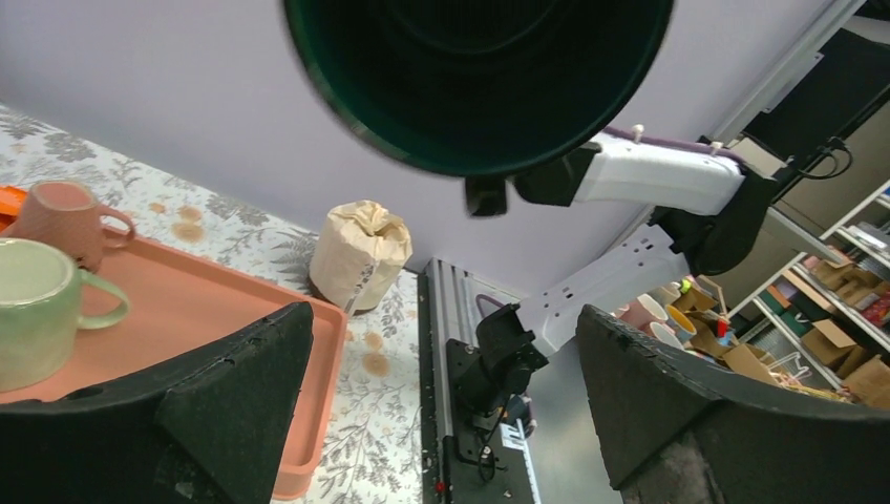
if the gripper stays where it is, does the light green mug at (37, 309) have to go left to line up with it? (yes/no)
no
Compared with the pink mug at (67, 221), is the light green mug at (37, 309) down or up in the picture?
down
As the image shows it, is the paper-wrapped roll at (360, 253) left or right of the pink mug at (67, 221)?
right
